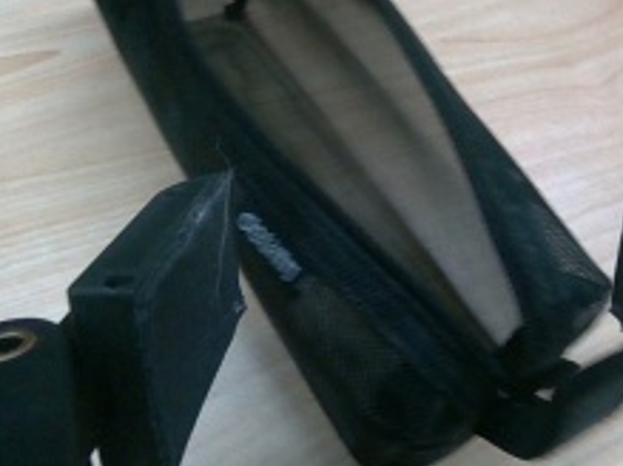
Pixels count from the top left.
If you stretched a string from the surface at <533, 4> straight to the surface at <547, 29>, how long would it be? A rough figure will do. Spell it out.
Eighteen millimetres.
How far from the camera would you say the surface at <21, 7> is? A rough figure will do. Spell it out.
Two hundred seventy-three millimetres.
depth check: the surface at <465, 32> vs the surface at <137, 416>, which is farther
The surface at <465, 32>.
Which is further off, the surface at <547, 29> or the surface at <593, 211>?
The surface at <547, 29>.
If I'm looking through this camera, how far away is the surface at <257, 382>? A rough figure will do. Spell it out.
One hundred eighty-eight millimetres.
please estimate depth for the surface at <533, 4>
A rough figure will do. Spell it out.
Two hundred seventy-three millimetres.
